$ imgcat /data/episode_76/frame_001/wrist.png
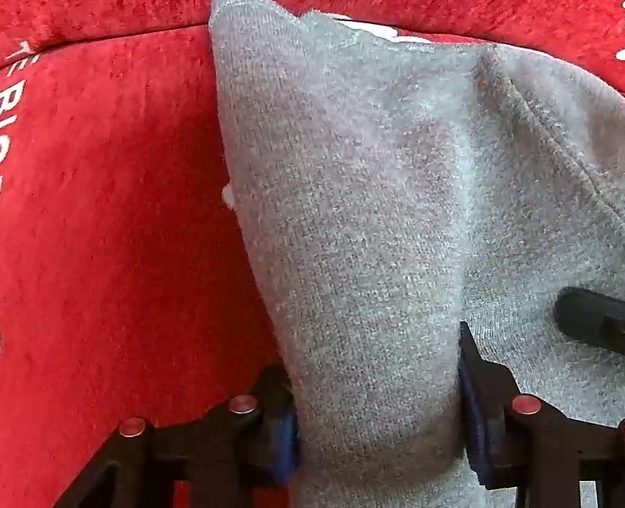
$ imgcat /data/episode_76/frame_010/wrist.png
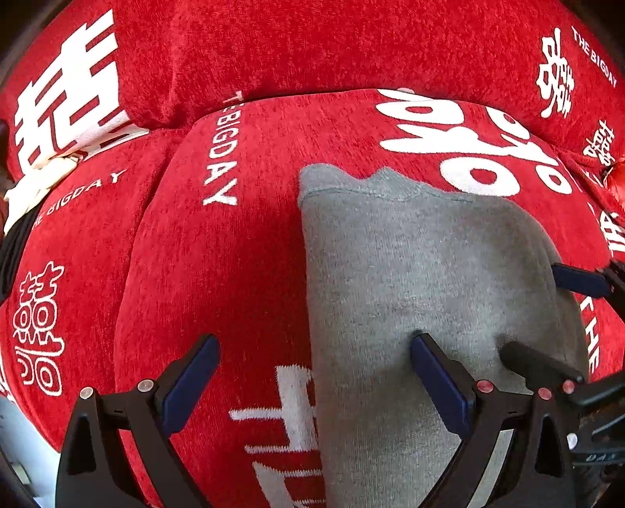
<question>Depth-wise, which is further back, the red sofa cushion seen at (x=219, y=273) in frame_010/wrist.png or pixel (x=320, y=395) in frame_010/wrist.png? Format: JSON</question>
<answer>{"result": "red sofa cushion seen at (x=219, y=273) in frame_010/wrist.png"}</answer>
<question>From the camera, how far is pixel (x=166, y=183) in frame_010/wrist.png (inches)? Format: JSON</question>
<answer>{"result_in": 9.1}</answer>
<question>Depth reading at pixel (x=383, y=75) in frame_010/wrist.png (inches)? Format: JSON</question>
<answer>{"result_in": 9.5}</answer>
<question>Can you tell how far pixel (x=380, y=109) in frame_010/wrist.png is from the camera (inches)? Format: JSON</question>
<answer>{"result_in": 10.1}</answer>
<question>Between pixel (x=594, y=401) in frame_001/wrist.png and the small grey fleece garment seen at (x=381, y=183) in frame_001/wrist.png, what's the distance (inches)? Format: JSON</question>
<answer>{"result_in": 4.5}</answer>
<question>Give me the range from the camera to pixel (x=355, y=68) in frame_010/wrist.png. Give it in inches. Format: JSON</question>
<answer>{"result_in": 9.1}</answer>
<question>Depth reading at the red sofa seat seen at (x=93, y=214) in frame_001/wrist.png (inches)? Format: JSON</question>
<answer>{"result_in": 7.1}</answer>
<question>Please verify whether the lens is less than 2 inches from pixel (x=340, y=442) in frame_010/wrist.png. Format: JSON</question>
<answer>{"result": false}</answer>
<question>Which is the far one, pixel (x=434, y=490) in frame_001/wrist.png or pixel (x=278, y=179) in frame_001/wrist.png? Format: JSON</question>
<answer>{"result": "pixel (x=278, y=179) in frame_001/wrist.png"}</answer>
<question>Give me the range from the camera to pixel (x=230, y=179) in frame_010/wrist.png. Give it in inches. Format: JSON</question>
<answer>{"result_in": 8.1}</answer>
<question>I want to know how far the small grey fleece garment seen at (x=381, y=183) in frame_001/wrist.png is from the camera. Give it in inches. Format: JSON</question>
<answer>{"result_in": 4.6}</answer>
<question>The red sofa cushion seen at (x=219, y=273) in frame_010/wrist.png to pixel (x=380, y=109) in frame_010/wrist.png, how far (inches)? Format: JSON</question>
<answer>{"result_in": 10.8}</answer>
